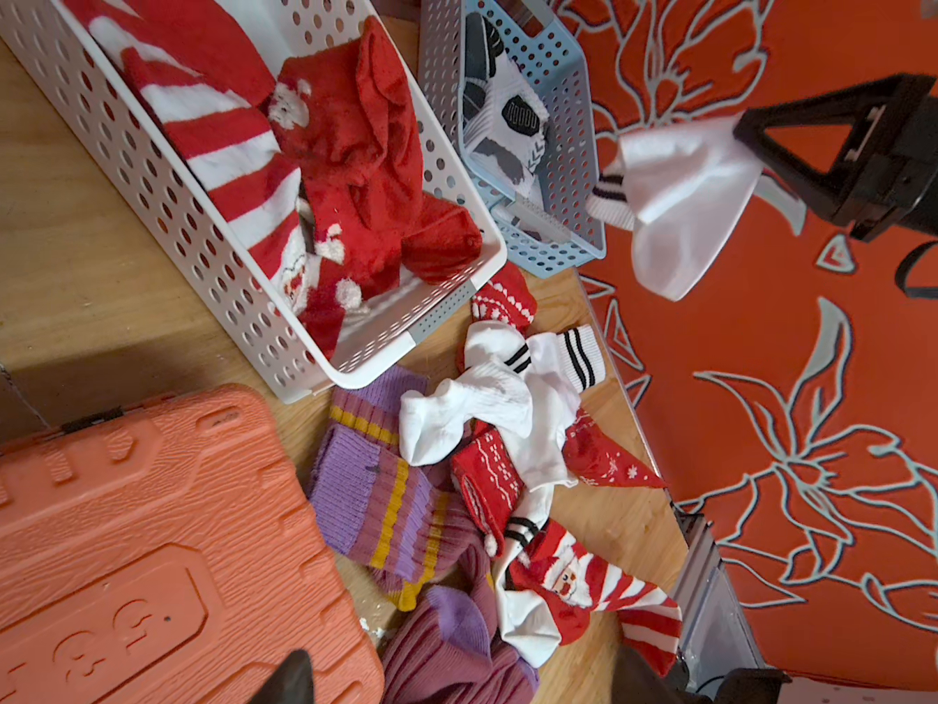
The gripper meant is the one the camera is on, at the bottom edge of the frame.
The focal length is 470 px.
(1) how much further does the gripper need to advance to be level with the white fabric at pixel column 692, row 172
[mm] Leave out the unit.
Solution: 241
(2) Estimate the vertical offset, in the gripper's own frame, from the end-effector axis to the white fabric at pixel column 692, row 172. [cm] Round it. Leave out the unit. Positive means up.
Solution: 8
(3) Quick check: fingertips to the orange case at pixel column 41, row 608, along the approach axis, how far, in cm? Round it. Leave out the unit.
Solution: 7
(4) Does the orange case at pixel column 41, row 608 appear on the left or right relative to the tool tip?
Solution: left
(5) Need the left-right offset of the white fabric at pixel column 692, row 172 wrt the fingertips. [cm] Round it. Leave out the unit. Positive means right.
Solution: 14
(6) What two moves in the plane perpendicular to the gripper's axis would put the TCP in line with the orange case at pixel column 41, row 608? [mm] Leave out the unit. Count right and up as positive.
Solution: -161, -58
